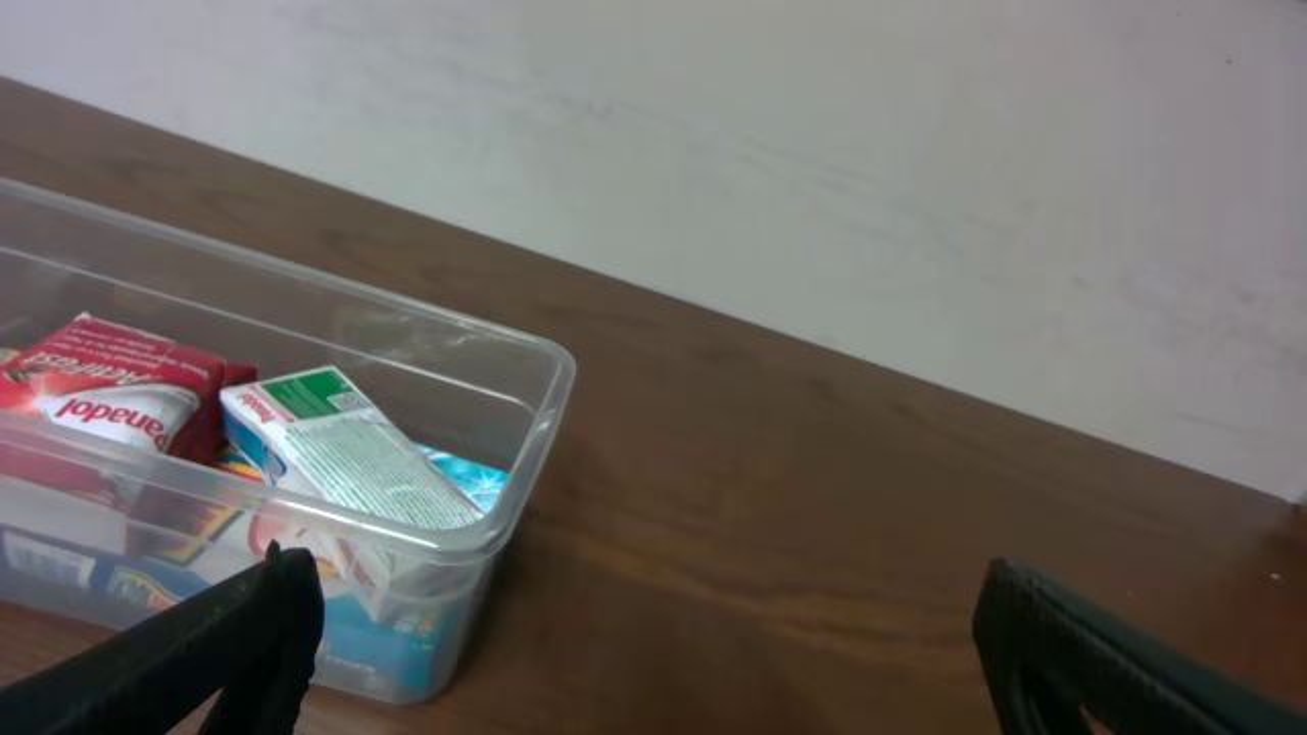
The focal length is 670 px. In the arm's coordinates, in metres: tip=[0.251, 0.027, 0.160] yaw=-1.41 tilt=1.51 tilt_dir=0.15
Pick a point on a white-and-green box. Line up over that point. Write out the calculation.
White-and-green box: at (350, 450)
Spot straight below the gripper: below the image
Gap right in the image ≈ -0.096 m
Gap up in the image ≈ 0.139 m
Image right, in the arm's axes = (cos(yaw), sin(yaw)) = (cos(-1.41), sin(-1.41)) = (0.160, -0.987)
Image up, in the arm's axes = (-sin(yaw), cos(yaw)) = (0.987, 0.160)
Move = gap right × image right + gap up × image up = -0.096 × (0.160, -0.987) + 0.139 × (0.987, 0.160) = (0.122, 0.117) m
Goal = tip + move = (0.251, 0.027) + (0.122, 0.117) = (0.373, 0.144) m
Distance to move = √(0.122² + 0.117²) = 0.169 m
Lined up before the move (within 0.02 m)? 0.169 ≥ 0.02, so no
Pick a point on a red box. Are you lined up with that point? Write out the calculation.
Red box: at (113, 388)
Spot straight below the gripper: below the image
Gap right in the image ≈ -0.175 m
Gap up in the image ≈ 0.131 m
Image right, in the arm's axes = (cos(yaw), sin(yaw)) = (cos(-1.41), sin(-1.41)) = (0.160, -0.987)
Image up, in the arm's axes = (-sin(yaw), cos(yaw)) = (0.987, 0.160)
Move = gap right × image right + gap up × image up = -0.175 × (0.160, -0.987) + 0.131 × (0.987, 0.160) = (0.101, 0.194) m
Goal = tip + move = (0.251, 0.027) + (0.101, 0.194) = (0.352, 0.221) m
Distance to move = √(0.101² + 0.194²) = 0.219 m
Lined up (within 0.02 m)? 0.219 ≥ 0.02, so no
